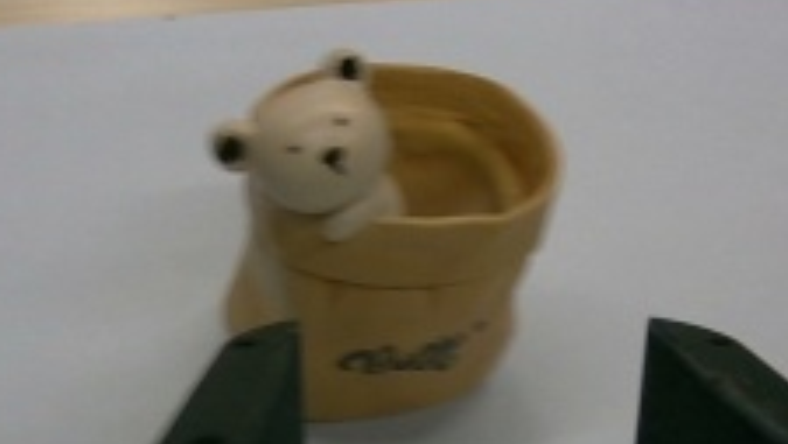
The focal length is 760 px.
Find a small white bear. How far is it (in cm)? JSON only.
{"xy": [313, 148], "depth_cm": 14.3}
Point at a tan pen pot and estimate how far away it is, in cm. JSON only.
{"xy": [394, 295], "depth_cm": 17.8}
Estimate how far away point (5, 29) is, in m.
0.322
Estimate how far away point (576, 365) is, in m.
0.245
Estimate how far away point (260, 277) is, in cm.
19.0
